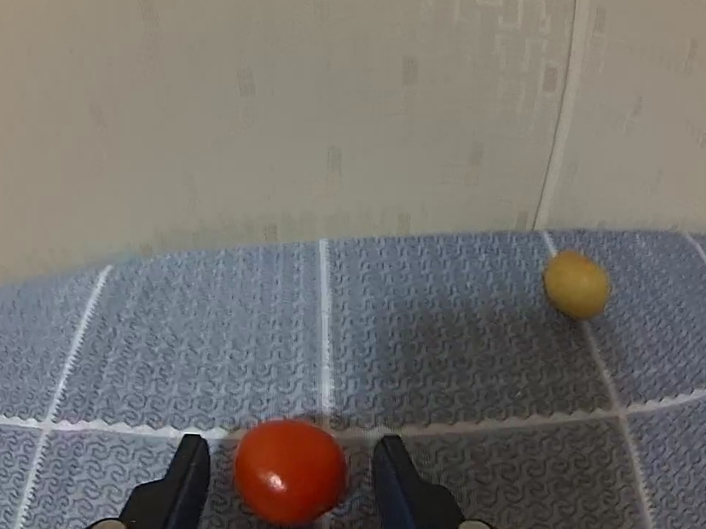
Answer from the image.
In image terms, the vertical direction the red tomato at <290, 465> must move to reach the pale yellow round fruit at <576, 283> is up.
From the camera's view, relative to the blue-grey patterned cloth at <564, 433>, the red tomato at <290, 465> is on the left.
compared to the pale yellow round fruit at <576, 283>, the red tomato at <290, 465> is more to the left in this shot.
Toward the pale yellow round fruit at <576, 283>, the blue-grey patterned cloth at <564, 433> must move in the image in this vertical direction: up.
